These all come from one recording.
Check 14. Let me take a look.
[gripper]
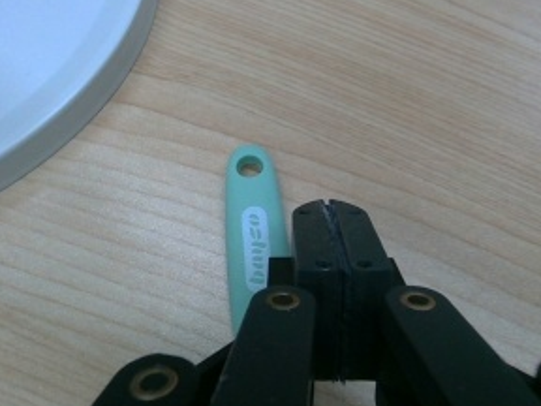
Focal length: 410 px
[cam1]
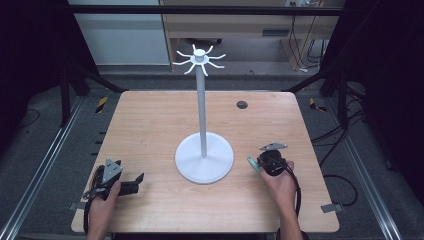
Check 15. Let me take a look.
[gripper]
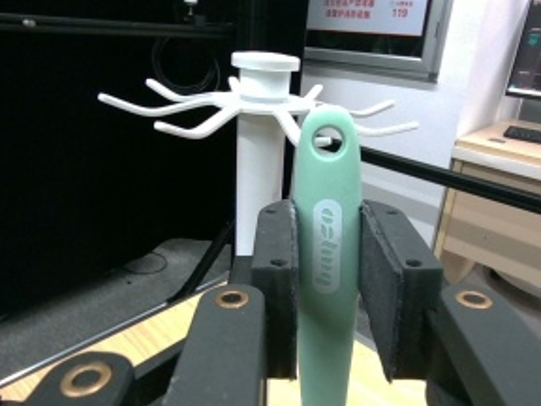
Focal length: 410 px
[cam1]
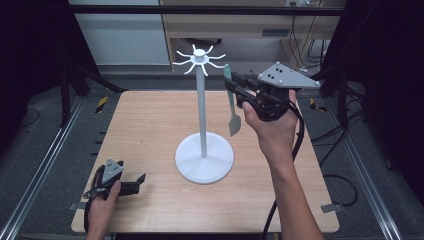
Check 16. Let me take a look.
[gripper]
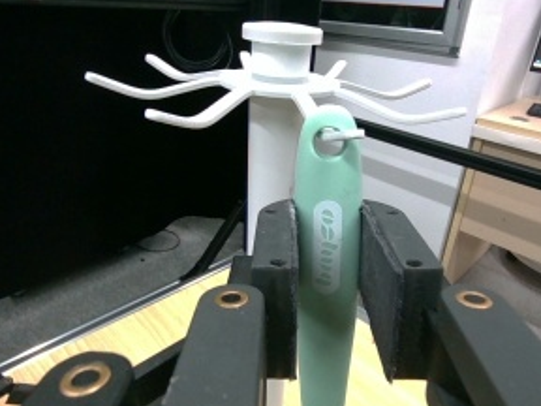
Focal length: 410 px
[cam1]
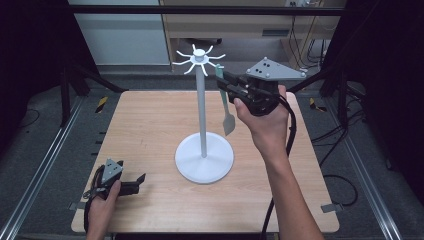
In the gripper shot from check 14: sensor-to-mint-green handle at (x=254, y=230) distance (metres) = 0.113
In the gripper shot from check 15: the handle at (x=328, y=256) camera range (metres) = 0.093
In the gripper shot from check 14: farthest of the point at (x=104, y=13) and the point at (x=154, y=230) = point at (x=104, y=13)
